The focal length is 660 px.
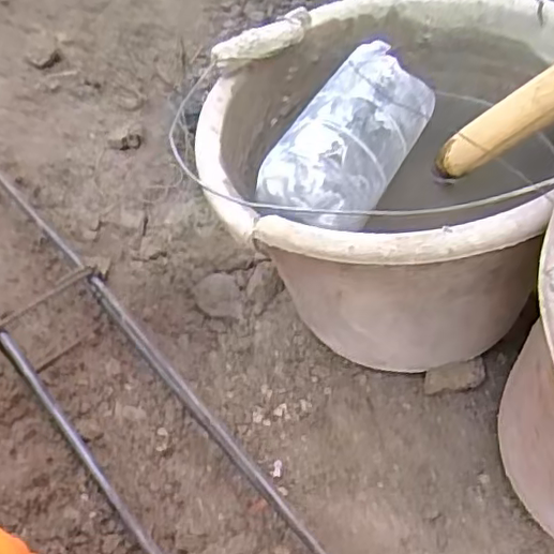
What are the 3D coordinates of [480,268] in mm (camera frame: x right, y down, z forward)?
(128, -5, 420)

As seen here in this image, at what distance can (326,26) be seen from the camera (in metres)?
0.54

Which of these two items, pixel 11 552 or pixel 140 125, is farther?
pixel 140 125

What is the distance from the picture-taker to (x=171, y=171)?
2.392ft

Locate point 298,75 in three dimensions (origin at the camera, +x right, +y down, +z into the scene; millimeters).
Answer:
(17, -157, 538)

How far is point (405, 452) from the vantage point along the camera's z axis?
20.11 inches

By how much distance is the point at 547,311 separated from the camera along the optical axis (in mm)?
323

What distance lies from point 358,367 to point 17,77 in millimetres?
601

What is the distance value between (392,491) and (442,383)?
0.322 feet

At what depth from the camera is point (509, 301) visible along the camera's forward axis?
0.48 metres

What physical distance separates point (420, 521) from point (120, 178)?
1.521 ft

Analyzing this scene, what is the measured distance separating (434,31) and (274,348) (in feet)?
0.95

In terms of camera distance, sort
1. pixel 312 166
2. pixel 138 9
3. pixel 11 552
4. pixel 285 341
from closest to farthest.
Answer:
pixel 11 552 → pixel 312 166 → pixel 285 341 → pixel 138 9

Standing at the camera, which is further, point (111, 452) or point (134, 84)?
point (134, 84)

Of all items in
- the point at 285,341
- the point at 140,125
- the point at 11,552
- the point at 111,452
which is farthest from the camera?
the point at 140,125

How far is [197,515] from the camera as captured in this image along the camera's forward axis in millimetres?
483

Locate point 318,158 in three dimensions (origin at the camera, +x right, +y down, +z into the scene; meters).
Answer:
(0.028, -0.079, 0.456)

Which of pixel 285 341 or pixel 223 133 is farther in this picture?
pixel 285 341

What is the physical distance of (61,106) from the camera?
825 mm

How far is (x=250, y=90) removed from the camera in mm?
514

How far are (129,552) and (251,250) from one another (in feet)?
0.98

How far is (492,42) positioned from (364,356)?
0.871 ft

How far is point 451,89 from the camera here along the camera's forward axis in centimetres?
57.4
